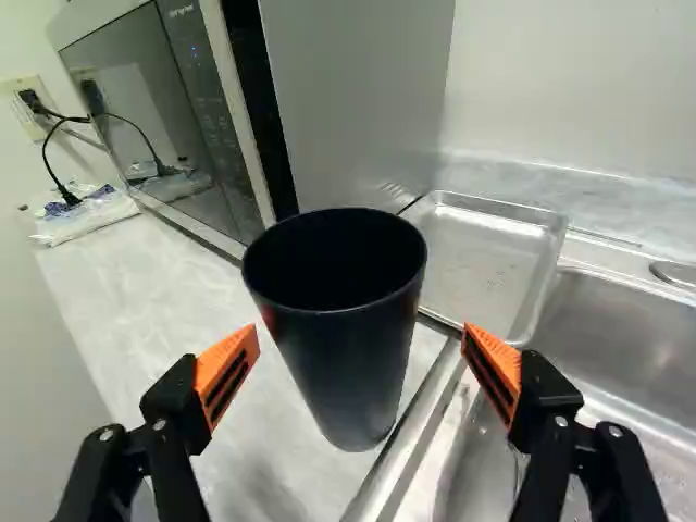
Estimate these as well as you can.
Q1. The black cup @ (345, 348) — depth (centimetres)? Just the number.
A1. 10.6

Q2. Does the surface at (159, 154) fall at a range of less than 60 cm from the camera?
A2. Yep.

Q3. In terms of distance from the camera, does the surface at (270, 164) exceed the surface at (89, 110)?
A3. Nope.

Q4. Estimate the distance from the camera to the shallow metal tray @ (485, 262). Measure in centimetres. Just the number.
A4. 38.3

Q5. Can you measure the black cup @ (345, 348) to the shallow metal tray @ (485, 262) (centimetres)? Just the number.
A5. 34.1

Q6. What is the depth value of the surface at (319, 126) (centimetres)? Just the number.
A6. 24.2

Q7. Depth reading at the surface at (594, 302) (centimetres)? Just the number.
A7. 36.3

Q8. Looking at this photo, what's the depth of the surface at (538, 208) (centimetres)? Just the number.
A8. 44.2

